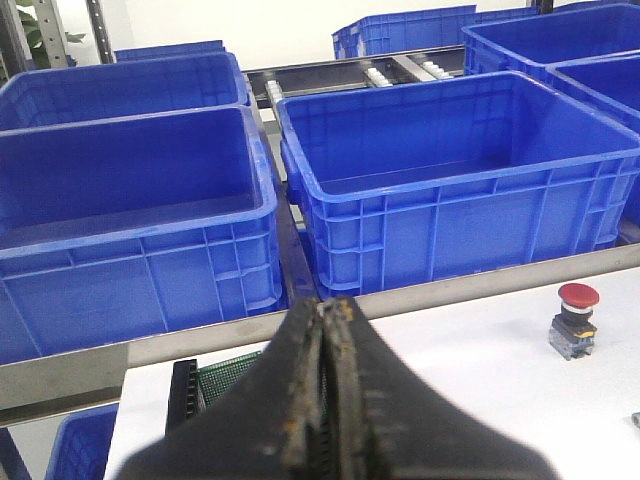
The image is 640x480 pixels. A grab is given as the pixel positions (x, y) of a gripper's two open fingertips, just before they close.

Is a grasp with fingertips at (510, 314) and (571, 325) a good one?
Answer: No

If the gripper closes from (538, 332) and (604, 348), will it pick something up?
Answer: No

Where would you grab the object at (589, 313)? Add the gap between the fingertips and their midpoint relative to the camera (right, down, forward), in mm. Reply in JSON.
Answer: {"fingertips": [[544, 310], [606, 323]], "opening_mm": 59, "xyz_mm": [268, 104, 522]}

